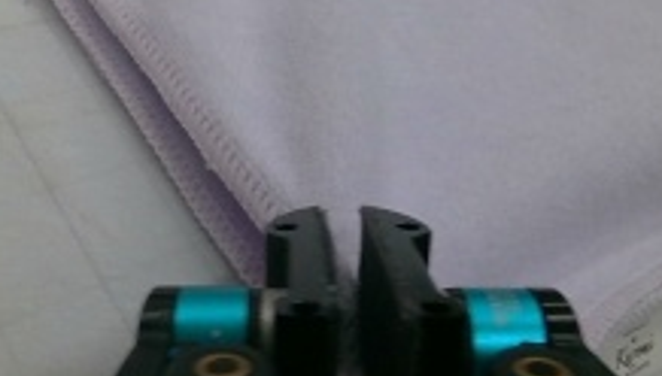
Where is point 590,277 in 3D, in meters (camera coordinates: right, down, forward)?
(0.066, 0.023, 0.173)

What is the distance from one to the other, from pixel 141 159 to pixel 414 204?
0.068 m

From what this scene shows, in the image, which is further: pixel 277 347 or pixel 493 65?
pixel 493 65

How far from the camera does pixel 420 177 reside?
0.570 feet

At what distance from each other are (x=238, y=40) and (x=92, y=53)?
43 millimetres

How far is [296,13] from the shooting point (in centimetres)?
20.2

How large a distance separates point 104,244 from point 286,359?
0.061 meters

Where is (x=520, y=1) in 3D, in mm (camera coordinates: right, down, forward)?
(71, -70, 259)

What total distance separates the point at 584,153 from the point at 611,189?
0.54 inches

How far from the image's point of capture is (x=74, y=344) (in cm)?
11.1

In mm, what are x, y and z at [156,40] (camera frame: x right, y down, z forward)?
(-44, -37, 165)

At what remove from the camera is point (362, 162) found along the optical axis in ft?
0.552

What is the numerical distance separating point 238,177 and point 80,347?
0.046 m

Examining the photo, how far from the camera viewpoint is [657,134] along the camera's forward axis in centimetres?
22.7

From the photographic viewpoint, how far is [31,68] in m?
0.147

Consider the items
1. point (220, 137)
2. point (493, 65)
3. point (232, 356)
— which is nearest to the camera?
point (232, 356)

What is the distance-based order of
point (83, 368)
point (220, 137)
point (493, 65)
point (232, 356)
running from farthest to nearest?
point (493, 65) > point (220, 137) > point (83, 368) > point (232, 356)

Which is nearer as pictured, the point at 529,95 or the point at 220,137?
the point at 220,137

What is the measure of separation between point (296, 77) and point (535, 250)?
0.078m

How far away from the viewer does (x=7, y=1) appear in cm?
15.8

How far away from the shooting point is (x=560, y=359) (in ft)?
0.247

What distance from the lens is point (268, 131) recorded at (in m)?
0.162

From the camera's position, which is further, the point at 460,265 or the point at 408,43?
the point at 408,43
